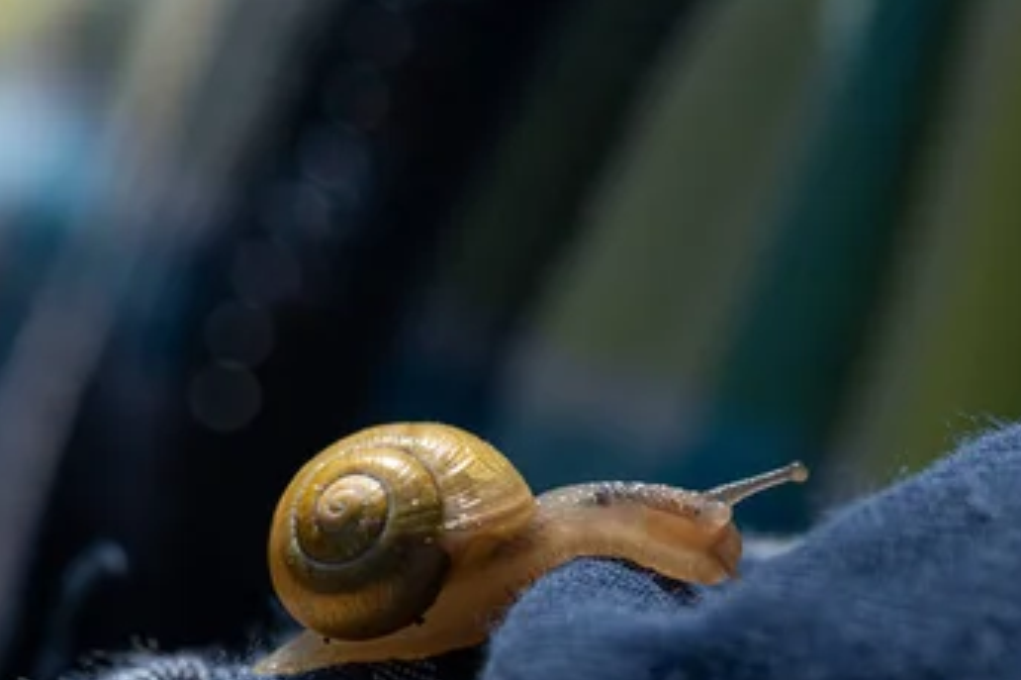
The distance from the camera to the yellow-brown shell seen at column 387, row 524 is 10 cm.
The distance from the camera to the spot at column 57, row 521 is 13 cm.
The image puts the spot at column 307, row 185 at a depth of 13 cm.
